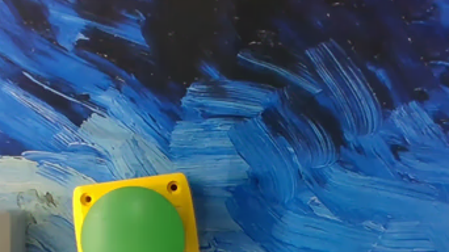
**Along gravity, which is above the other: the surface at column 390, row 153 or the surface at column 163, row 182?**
It's the surface at column 163, row 182.

